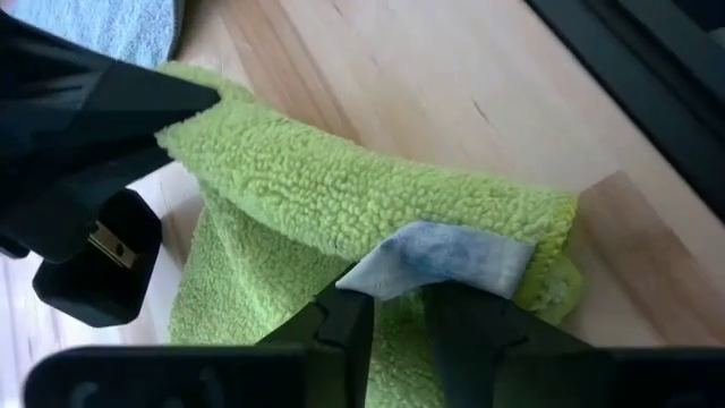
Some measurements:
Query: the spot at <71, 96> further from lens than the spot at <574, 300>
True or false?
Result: True.
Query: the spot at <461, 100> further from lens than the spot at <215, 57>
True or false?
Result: False.
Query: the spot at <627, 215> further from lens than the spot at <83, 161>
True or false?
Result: False.
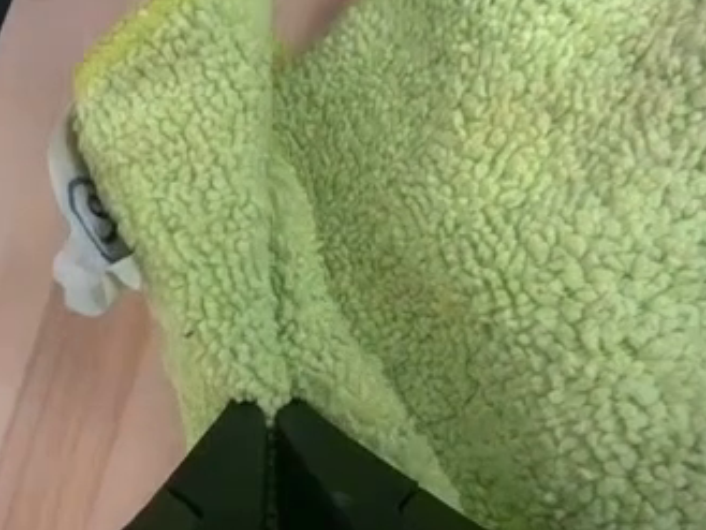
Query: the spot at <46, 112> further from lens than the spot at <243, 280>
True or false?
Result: True.
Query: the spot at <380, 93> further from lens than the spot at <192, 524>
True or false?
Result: True.
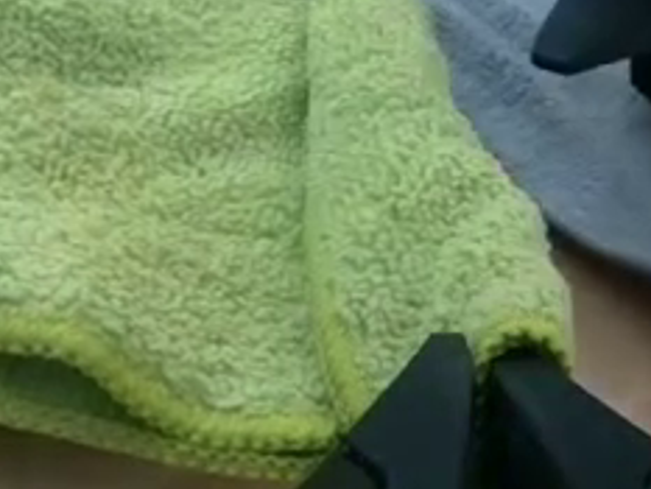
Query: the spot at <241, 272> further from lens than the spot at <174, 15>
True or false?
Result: False.
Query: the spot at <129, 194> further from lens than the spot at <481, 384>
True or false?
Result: True.
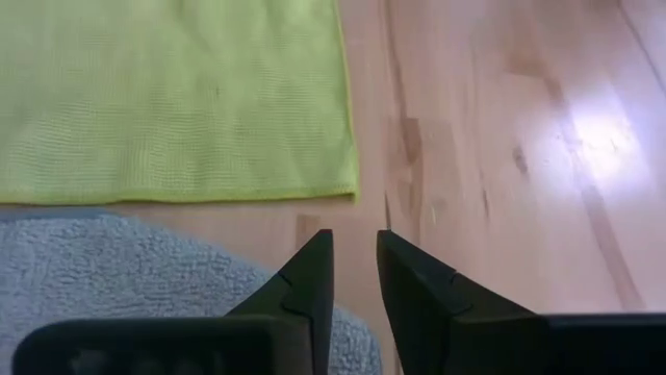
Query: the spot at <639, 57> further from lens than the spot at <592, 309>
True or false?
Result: True.
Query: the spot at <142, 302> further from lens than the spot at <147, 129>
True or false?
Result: False.
